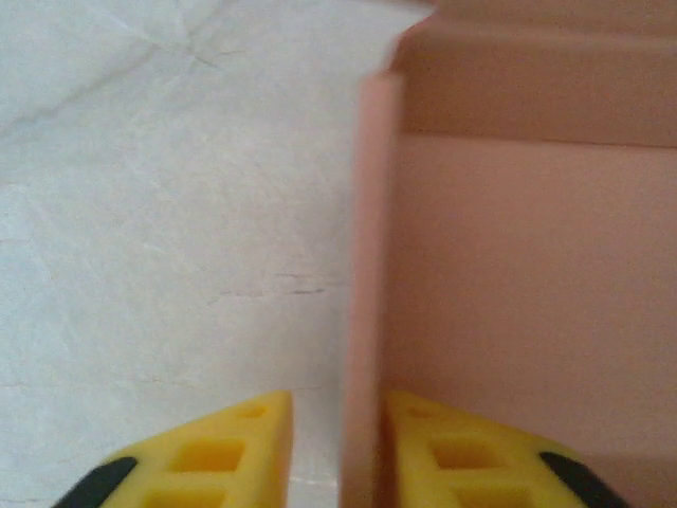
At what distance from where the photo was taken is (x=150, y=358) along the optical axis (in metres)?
0.116

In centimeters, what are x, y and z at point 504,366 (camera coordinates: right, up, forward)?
(4.5, -2.9, 10.9)

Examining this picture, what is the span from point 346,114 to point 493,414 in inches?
3.48

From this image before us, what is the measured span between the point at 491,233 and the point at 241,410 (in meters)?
0.074

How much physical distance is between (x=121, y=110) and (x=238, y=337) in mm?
69

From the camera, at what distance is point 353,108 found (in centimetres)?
10.8

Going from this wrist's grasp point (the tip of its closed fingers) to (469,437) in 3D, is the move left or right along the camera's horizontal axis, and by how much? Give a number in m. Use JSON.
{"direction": "right", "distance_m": 0.022}

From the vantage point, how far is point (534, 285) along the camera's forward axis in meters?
0.107

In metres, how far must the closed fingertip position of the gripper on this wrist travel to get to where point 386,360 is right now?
0.023

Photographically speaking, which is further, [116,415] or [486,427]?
[116,415]

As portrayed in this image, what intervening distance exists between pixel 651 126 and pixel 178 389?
14.2 centimetres

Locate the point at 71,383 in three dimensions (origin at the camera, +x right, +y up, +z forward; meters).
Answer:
(-0.075, -0.037, 0.118)

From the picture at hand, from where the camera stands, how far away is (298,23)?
0.353ft

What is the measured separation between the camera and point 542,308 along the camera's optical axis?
0.353ft

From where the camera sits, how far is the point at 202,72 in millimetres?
110

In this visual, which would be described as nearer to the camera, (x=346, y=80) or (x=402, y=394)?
(x=402, y=394)

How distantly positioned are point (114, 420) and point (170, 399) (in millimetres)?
18

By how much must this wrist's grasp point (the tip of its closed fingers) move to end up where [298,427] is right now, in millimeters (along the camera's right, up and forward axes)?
(-10, -13, 22)

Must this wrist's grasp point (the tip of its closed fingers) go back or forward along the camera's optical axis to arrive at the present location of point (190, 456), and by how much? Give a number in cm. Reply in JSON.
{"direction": "back", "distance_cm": 2.3}

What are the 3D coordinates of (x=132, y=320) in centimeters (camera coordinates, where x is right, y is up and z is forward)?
(-5.6, -1.8, 11.5)

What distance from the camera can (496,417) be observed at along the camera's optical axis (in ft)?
0.361

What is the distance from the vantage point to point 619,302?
0.107 m

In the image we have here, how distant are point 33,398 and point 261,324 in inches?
2.79

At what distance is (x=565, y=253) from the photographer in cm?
10.6
